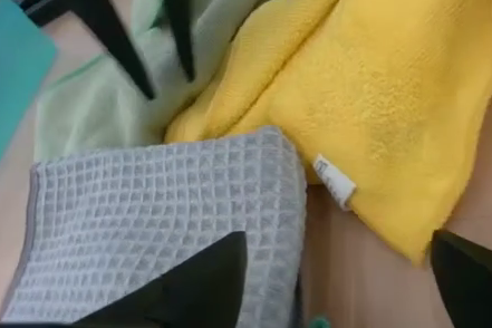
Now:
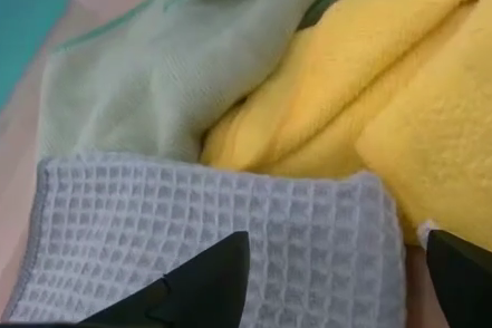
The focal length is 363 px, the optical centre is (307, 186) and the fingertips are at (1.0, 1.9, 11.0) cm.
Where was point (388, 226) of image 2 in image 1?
[286, 161]
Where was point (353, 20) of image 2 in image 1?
[263, 23]
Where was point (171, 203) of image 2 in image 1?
[132, 177]
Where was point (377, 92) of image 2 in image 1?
[286, 73]
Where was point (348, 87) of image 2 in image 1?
[264, 72]
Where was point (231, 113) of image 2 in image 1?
[184, 111]
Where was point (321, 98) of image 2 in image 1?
[246, 85]
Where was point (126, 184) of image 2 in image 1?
[98, 171]
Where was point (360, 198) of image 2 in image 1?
[262, 142]
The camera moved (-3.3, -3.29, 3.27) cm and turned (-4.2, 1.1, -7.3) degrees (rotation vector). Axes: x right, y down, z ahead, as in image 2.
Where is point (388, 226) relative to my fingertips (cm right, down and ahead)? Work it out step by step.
Match in image 1: (286, 161)
Lens distortion: small
With the camera's turn undone = (286, 161) rotated by (4.2, -1.1, 7.3) degrees = (284, 131)
Parallax in x = 284 - 388 = -104 px
Pixels from centre = 284 - 307 = -23 px
Depth = (focal length × move right - pixels from centre × move ahead) / parallax = (363 × (-3.3) - (-23) × 3.27) / (-104) = (-1197.9 - (-75.21)) / (-104) = -1122.69 / (-104) = 10.8 cm
Right of the camera = (x - centre x) × depth / focal length = (388 - 307) × 10.8 / 363 = 2.4 cm
Down from the camera = (y - centre y) × depth / focal length = (226 - 186) × 10.8 / 363 = 1.2 cm
Offset = (right, down, depth) - fingertips = (2.4, 1.2, 10.8) - (1.0, 1.9, 11.0) = (1.4, -0.7, -0.2) cm
Between the fingers? yes
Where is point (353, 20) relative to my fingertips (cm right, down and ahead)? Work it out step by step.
Match in image 1: (263, 23)
Lens distortion: small
With the camera's turn undone = (263, 23) rotated by (4.2, -1.1, 7.3) degrees = (278, -15)
Parallax in x = 278 - 353 = -75 px
Pixels from centre = 278 - 307 = -29 px
Depth = (focal length × move right - pixels from centre × move ahead) / parallax = (363 × (-3.3) - (-29) × 3.27) / (-75) = (-1197.9 - (-94.83)) / (-75) = -1103.07 / (-75) = 14.7 cm
Right of the camera = (x - centre x) × depth / focal length = (353 - 307) × 14.7 / 363 = 1.9 cm
Down from the camera = (y - centre y) × depth / focal length = (20 - 186) × 14.7 / 363 = -6.7 cm
Offset = (right, down, depth) - fingertips = (1.9, -6.7, 14.7) - (1.0, 1.9, 11.0) = (0.9, -8.6, 3.7) cm
Between the fingers? no
